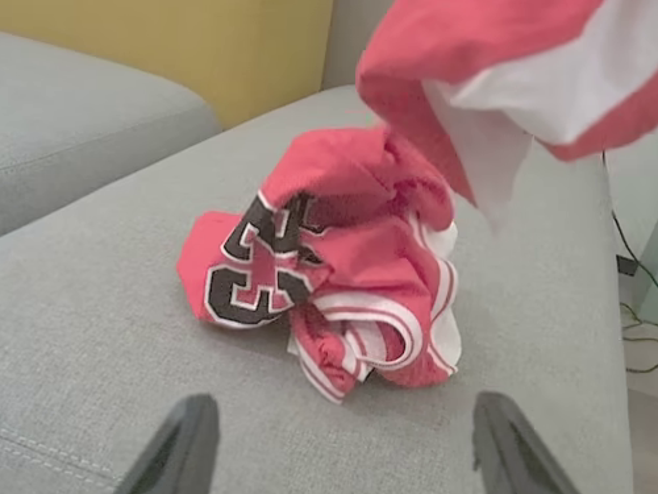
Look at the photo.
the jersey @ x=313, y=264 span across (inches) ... 7.2
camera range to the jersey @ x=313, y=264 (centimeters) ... 37.8
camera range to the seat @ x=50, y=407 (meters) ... 0.381
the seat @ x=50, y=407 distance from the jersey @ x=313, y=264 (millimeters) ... 177
